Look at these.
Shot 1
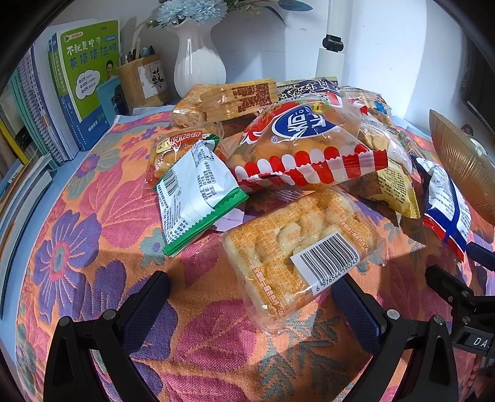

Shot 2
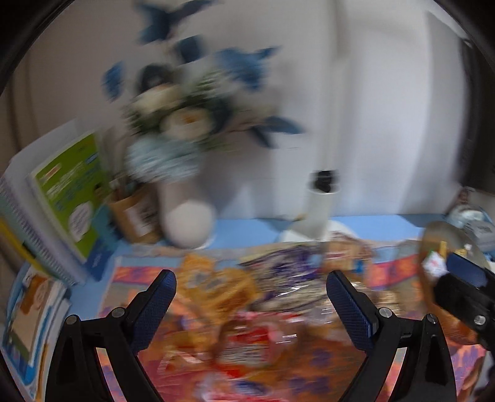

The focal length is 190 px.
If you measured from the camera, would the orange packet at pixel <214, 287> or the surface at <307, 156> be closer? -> orange packet at pixel <214, 287>
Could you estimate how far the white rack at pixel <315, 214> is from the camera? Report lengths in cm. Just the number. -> 29.6
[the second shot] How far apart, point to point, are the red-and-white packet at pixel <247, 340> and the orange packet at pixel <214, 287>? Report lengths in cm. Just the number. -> 8.3
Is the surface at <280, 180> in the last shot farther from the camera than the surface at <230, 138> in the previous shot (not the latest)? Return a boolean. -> True
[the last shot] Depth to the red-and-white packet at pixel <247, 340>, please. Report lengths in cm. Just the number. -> 20.6
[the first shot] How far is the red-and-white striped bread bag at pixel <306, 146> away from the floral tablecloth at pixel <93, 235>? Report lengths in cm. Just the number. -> 17.5
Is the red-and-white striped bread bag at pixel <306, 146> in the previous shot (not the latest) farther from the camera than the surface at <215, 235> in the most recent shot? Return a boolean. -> False
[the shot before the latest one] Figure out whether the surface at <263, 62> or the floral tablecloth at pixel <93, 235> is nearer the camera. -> floral tablecloth at pixel <93, 235>
